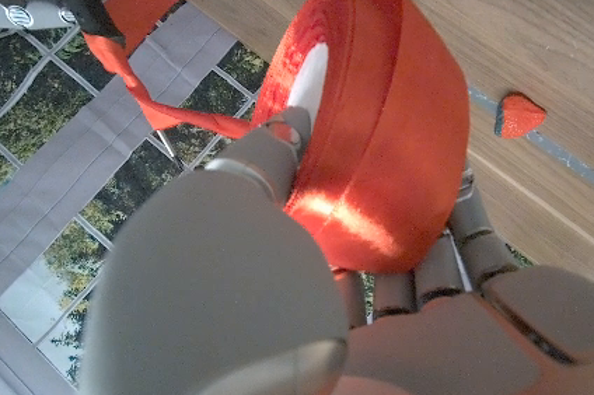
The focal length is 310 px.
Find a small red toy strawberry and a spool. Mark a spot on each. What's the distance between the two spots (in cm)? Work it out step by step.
Small red toy strawberry: at (519, 115), depth ≈ 34.3 cm
Spool: at (369, 109), depth ≈ 9.5 cm
Gap in the image plane ≈ 20.7 cm
Depth gap = 34.3 − 9.5 = 24.8 cm
Distance = √(gap in the image plane² + depth gap²) = √(20.7² + 24.8²) = 32.3 cm
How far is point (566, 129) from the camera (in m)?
0.35
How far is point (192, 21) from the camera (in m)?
0.71
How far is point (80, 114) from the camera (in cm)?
65.7
